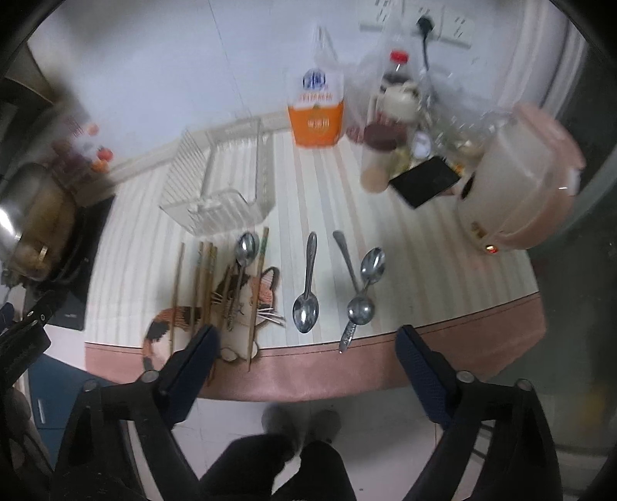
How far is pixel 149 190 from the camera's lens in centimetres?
49.7

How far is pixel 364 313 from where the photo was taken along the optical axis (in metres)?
0.33

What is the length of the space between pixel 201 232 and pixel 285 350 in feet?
0.85

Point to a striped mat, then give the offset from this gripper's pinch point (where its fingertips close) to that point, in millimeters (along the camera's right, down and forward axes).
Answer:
(417, 277), offset (171, -13, 216)

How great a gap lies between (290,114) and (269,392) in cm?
49.1

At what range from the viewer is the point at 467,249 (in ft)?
1.16

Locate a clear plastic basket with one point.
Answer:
(220, 196)

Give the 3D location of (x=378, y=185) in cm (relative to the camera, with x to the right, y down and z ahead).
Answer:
(12.9, -13.9, 40.2)

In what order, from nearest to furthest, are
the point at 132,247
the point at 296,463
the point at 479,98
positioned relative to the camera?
1. the point at 479,98
2. the point at 132,247
3. the point at 296,463

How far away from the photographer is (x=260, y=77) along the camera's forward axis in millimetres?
385

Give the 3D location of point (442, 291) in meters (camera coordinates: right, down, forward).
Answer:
(0.214, 0.046, 0.332)

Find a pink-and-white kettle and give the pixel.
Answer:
[521, 185]

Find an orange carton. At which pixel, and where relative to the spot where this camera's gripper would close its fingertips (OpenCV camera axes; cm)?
(318, 119), offset (2.2, -32.4, 28.8)

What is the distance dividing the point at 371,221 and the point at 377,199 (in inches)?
2.04

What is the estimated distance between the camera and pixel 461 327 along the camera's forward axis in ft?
1.00

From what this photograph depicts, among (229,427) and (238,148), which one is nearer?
(238,148)

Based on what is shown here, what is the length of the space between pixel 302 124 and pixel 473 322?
0.48m

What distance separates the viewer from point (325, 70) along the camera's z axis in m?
0.33

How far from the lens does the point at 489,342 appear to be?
11.26 inches

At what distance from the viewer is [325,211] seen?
0.41 meters

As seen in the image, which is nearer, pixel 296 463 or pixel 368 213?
pixel 368 213

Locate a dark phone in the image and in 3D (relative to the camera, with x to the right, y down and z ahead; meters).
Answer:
(424,181), at (0.229, -0.159, 0.406)
